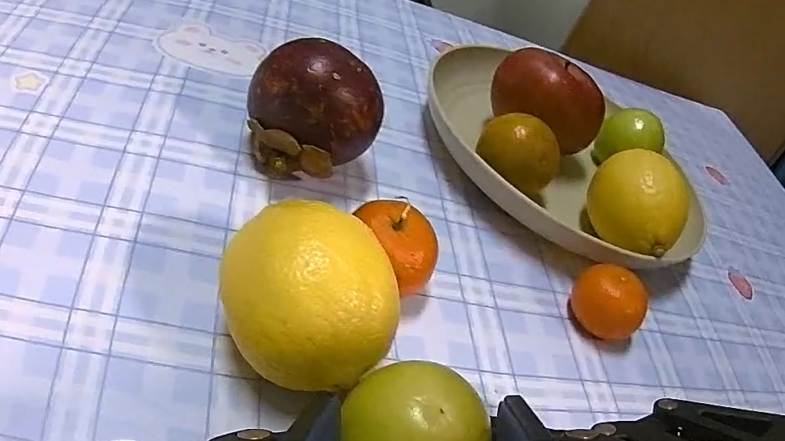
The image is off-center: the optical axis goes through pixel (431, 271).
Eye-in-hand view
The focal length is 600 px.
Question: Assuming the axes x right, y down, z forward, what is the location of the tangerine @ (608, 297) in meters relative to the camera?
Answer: [0.087, 0.014, 0.260]

